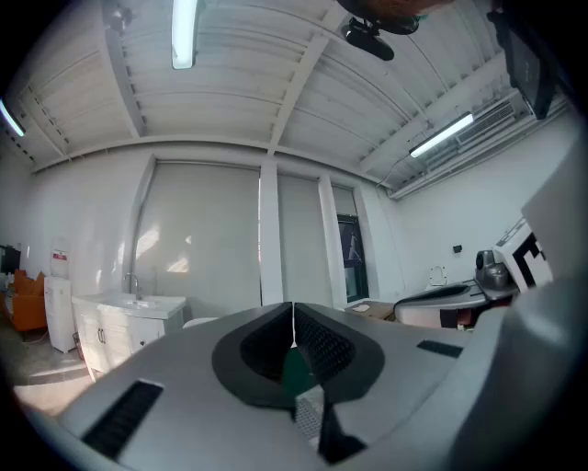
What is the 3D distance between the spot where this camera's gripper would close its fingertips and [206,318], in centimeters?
147.0

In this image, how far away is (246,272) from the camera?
1596 mm

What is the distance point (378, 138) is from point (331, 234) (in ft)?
5.897

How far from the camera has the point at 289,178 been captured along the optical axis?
2142 millimetres

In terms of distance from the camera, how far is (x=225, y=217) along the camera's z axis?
1.628m

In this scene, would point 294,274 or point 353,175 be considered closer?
point 294,274

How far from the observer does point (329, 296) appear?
6.349ft

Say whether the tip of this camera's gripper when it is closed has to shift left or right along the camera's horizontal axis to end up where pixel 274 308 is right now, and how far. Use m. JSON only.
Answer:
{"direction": "left", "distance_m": 0.022}

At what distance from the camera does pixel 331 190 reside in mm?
2206

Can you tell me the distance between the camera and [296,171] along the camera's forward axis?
2157 millimetres

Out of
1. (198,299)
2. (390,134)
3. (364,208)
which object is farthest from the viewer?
(364,208)

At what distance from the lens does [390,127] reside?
5.147ft

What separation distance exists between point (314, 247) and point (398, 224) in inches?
94.47

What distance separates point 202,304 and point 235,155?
1926 millimetres

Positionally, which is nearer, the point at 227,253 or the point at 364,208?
the point at 227,253

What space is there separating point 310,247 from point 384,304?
1.232 metres

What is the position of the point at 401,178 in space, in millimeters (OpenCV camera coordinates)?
(2627, -1427, 2712)

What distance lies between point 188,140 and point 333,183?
8.092 feet

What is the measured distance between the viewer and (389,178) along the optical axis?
8.904ft

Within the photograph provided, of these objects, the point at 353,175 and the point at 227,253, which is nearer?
the point at 227,253

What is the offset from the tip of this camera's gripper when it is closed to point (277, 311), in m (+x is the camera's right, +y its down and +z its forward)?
(-0.020, 0.001, -0.015)

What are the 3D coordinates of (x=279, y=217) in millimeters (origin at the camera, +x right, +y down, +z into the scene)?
(-184, -271, 1918)

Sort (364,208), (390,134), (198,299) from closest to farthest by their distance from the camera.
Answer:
(198,299)
(390,134)
(364,208)

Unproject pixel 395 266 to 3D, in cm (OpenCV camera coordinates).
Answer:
(212.1, 60.6, 247.6)

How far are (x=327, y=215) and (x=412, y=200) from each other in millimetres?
2439

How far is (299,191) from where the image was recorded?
2.149 metres

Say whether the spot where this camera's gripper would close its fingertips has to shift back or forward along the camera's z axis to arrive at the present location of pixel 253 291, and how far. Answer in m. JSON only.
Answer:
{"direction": "forward", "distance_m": 1.465}
